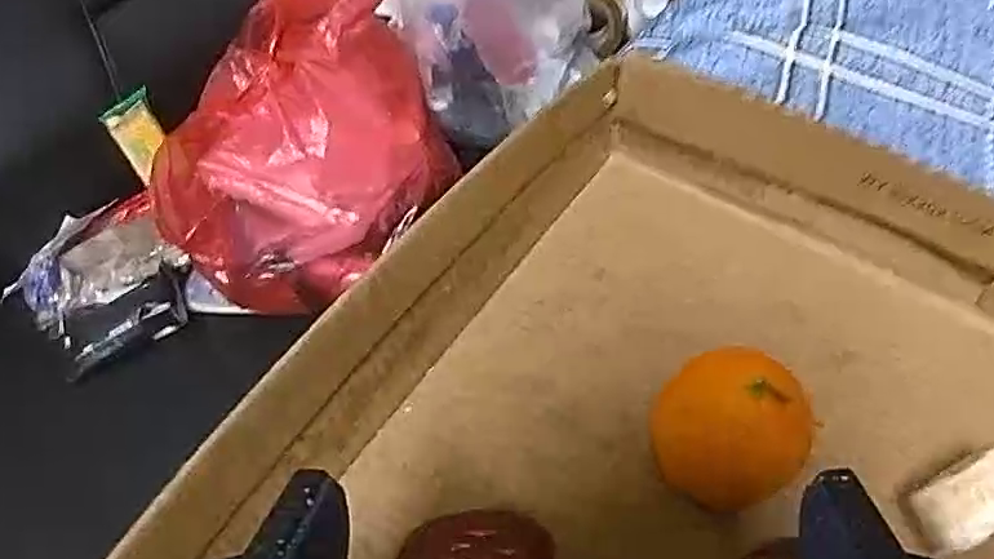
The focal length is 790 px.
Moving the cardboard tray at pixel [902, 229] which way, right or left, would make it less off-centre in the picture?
left
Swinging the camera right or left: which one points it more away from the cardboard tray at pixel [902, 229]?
left
